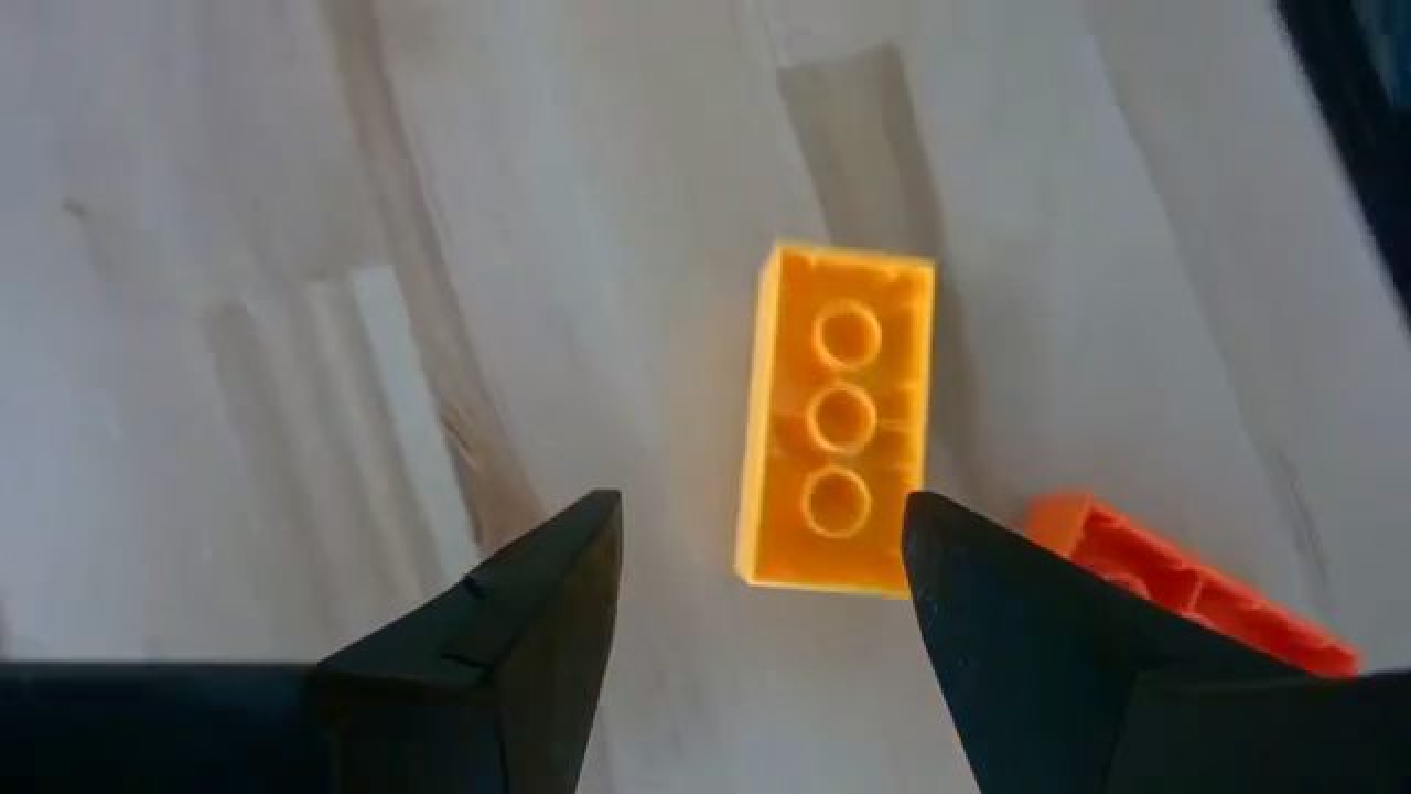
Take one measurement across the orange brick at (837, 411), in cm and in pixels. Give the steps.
Real size: about 6.4 cm
Edge pixels: (822, 590), (852, 252)
Size in pixels = sqrt((852 - 822)^2 + (590 - 252)^2) = 339 px
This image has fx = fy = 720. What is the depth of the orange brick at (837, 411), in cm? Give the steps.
Distance = focal length * real size / size in pixels = 720 * 6.4 / 339 = 13.6 cm
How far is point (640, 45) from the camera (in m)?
0.16
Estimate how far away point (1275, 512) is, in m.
0.16
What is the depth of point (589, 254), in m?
0.15
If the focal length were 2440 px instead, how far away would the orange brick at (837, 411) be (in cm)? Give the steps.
Distance = focal length * real size / size in pixels = 2440 * 6.4 / 339 = 46.1 cm
